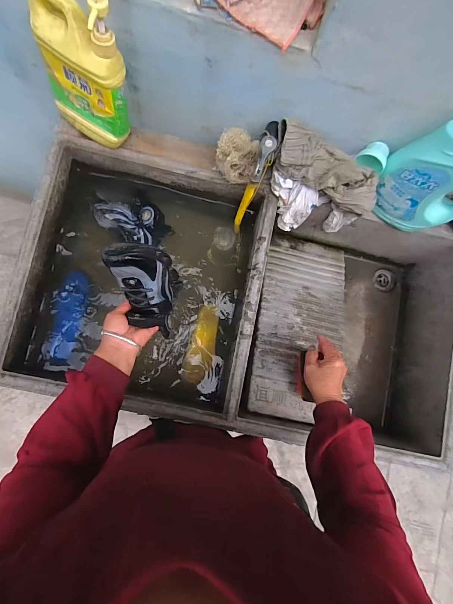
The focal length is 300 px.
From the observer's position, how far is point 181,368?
66.7cm

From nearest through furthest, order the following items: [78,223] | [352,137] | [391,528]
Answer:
[391,528], [352,137], [78,223]

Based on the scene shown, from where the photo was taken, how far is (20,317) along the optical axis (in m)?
0.57

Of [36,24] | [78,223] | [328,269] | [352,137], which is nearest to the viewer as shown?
[36,24]

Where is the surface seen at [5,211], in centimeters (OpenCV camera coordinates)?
(-96.8, -38.9, 124.7)

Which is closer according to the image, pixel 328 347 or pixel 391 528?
pixel 391 528

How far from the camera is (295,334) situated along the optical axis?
73.3 cm

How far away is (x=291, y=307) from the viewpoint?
755mm

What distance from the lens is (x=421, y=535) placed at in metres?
1.33

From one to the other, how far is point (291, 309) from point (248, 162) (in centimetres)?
34.7

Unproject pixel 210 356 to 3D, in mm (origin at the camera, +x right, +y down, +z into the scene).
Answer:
(-41, 129, 681)

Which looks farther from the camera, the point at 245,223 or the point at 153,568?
the point at 245,223

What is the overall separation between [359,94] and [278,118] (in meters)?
0.14

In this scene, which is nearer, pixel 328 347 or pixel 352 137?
pixel 328 347

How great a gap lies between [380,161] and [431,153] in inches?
3.24

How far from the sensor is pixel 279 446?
1.27 m

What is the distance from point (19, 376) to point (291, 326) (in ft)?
1.97

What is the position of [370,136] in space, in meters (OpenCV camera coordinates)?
(0.271, -0.313, 0.625)

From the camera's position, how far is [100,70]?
0.48 m

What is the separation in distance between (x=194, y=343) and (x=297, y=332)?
0.825 ft

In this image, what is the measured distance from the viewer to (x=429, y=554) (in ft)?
4.32

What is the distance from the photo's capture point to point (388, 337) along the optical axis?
2.817ft

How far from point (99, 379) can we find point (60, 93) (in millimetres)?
540
